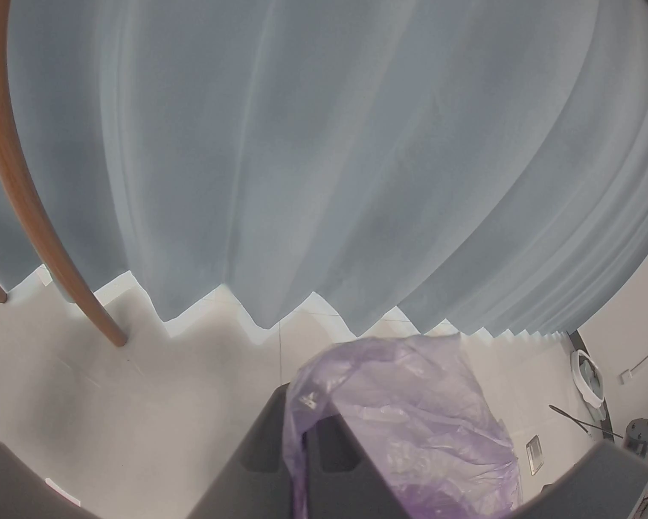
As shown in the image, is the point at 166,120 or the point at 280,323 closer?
the point at 166,120

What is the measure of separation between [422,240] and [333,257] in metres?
0.15

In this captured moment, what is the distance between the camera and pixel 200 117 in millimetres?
167

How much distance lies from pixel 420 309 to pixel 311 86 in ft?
1.63

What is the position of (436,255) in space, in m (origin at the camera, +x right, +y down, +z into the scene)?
(0.157, -0.007, 0.296)

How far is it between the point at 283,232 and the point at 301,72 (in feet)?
0.53

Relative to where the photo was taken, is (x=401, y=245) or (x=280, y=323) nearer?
(x=401, y=245)

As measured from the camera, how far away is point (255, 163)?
9.36 inches

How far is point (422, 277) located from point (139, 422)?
48.2 centimetres

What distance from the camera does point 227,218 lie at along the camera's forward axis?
0.30 metres

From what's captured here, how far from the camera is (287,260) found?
263 mm

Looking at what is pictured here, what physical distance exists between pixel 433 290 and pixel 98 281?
0.68 meters

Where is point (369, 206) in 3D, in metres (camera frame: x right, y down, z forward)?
(0.068, -0.079, 0.326)

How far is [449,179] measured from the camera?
0.829 ft

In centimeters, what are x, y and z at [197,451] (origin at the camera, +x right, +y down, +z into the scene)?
(-17.6, 28.1, 22.0)

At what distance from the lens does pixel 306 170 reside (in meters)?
0.20

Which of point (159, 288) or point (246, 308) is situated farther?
point (246, 308)

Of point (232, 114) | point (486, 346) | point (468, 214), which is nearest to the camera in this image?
point (232, 114)

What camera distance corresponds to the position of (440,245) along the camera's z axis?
11.35 inches

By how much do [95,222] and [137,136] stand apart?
207 mm

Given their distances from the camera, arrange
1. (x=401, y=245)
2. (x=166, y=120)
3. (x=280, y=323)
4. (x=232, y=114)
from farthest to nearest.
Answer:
(x=280, y=323), (x=401, y=245), (x=232, y=114), (x=166, y=120)

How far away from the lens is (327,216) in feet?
0.78

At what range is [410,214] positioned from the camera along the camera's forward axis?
0.981 feet
